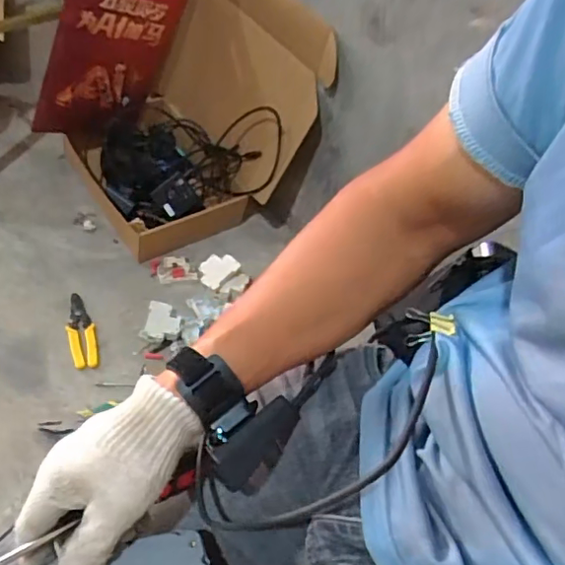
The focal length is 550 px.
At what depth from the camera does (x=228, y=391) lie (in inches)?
14.13

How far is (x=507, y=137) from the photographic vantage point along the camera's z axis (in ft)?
1.03

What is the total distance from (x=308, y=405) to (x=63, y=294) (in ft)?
2.56

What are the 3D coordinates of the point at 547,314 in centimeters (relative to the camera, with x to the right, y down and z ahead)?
(11.4, 1.8, 28.1)

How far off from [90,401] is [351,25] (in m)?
0.73

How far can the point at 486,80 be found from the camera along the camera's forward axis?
0.32 meters

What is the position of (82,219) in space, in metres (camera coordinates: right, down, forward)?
(-0.451, -0.135, 1.180)

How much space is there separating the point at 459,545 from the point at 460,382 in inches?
3.66

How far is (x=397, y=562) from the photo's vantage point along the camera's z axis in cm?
32.7

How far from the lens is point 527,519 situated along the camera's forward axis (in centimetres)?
30.4

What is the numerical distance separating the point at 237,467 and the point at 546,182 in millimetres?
234

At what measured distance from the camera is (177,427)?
0.34 meters

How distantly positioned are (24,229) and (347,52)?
0.72m

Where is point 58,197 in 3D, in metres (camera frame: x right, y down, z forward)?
(-0.521, -0.190, 1.216)

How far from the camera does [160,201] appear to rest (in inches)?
45.38

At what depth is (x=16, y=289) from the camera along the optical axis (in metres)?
1.02

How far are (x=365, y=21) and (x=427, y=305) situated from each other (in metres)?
0.57

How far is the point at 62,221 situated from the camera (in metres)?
1.18
